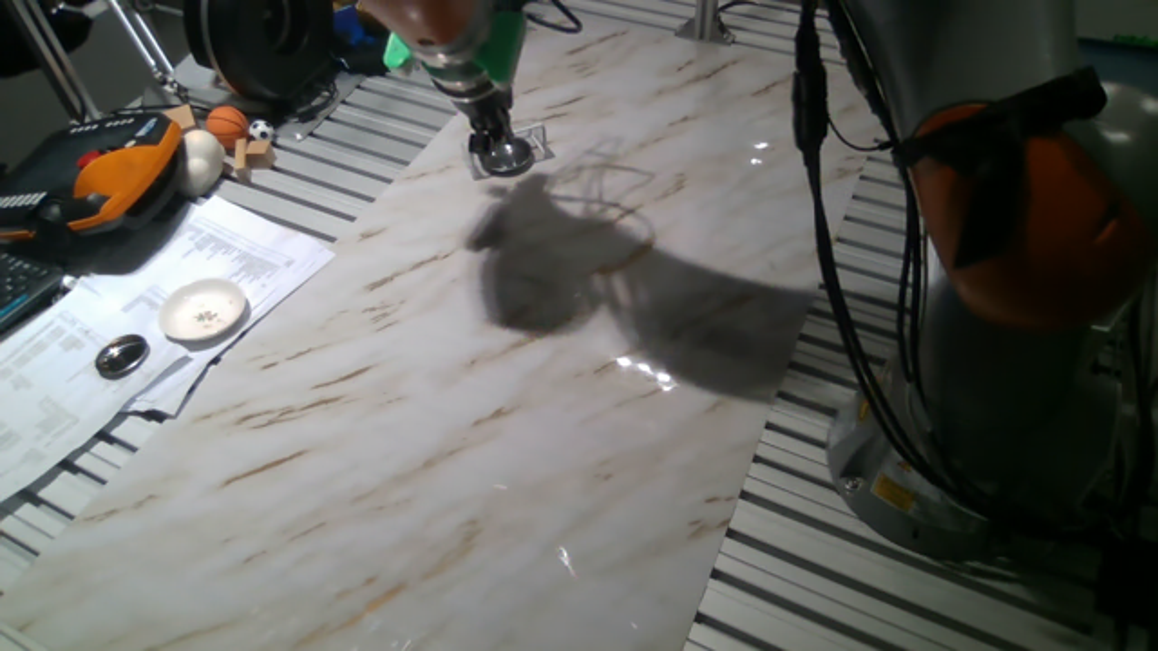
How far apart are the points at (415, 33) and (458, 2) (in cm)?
5.5
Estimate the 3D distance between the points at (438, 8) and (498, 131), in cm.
30.9
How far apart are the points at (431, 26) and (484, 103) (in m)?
0.19
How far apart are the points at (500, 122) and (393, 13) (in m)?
0.29
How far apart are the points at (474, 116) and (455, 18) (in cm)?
21.0
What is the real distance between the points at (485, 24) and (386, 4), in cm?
13.0
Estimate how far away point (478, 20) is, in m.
0.81
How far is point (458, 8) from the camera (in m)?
0.76
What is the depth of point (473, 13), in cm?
79.2
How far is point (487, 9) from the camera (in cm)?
82.4
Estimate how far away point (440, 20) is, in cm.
76.2
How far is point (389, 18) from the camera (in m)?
0.75
